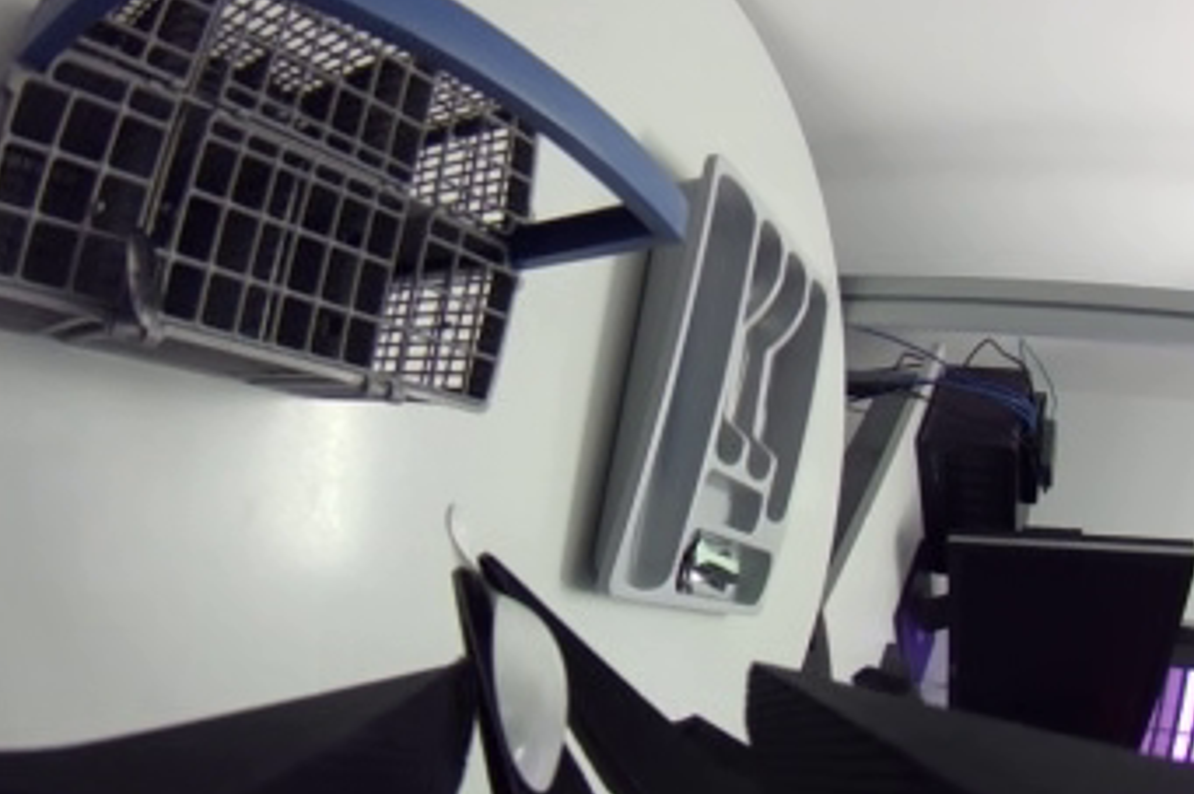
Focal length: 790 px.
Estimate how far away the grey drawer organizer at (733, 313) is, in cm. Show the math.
Physical span ≈ 35.6 cm
Edge pixels: (679, 604), (754, 205)
Span in pixels = √((754 - 679)² + (604 - 205)²) = 406 px
Depth = focal length × physical span / span in pixels = 790 × 35.6 / 406 = 69.3 cm
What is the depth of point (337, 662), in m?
0.41
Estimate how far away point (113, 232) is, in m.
0.19
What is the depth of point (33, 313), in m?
0.21
